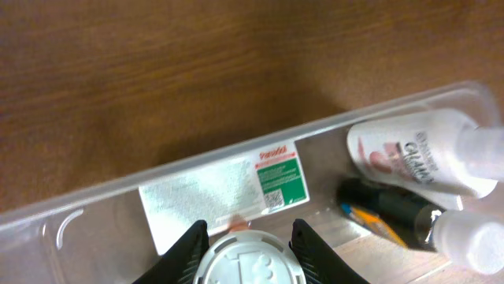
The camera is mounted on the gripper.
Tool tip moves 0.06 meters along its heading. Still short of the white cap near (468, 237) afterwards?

No.

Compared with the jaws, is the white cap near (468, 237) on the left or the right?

right

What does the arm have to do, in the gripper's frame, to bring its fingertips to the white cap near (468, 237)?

0.115 meters right, 0.031 meters down and 0.027 meters forward.

